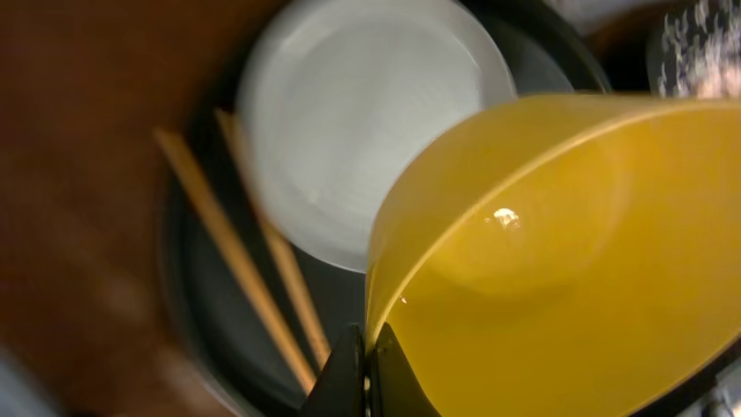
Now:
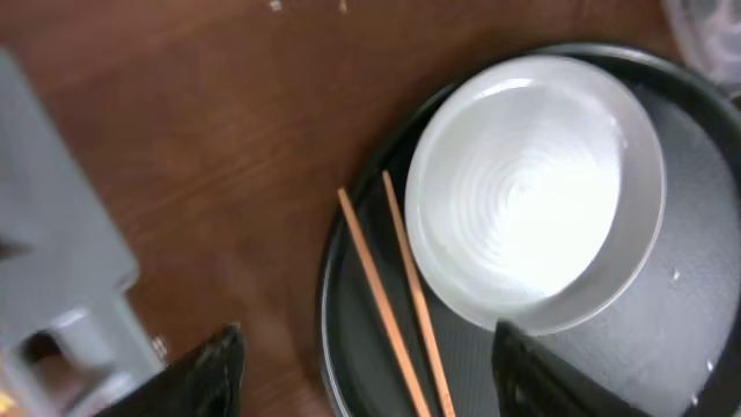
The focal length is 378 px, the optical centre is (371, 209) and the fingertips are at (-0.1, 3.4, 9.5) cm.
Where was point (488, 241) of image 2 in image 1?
[353, 186]
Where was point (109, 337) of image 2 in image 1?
out of view
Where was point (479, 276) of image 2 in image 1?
[352, 222]
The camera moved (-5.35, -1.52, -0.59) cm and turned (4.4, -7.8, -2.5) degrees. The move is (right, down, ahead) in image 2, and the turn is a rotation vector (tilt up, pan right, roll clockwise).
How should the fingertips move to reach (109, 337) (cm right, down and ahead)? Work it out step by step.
Match in image 1: out of view, so can't triangulate
Depth by eye ≈ 19.6 cm
Right of the camera ≈ -13.8 cm
Down from the camera ≈ 6.7 cm
Offset = (right, down, depth) - fingertips = (-13.8, 6.7, 19.6) - (-0.1, 3.4, 9.5) = (-13.7, 3.3, 10.1) cm
Between the fingers? no
